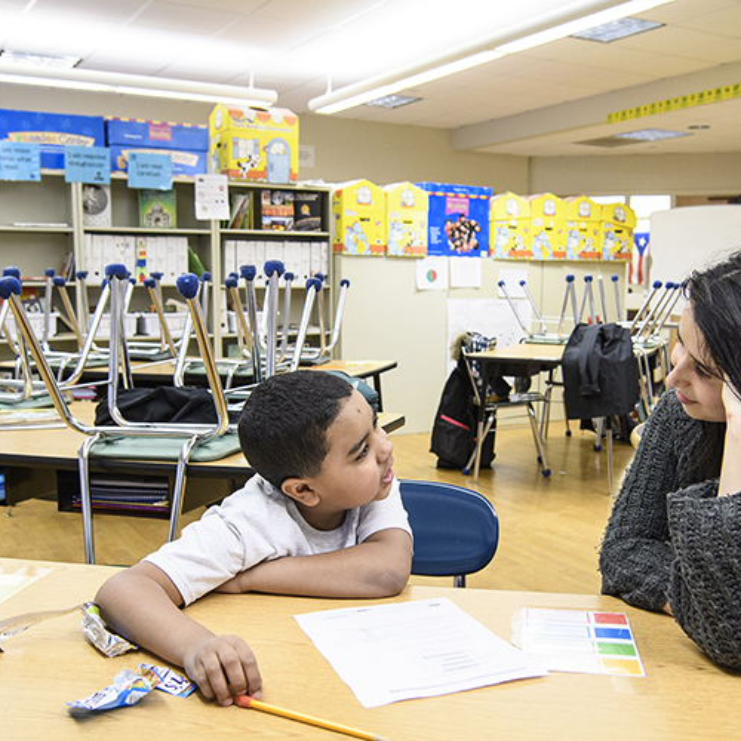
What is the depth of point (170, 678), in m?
0.795
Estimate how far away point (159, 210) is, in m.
5.043
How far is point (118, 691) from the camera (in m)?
0.756
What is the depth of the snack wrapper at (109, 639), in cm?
87.2
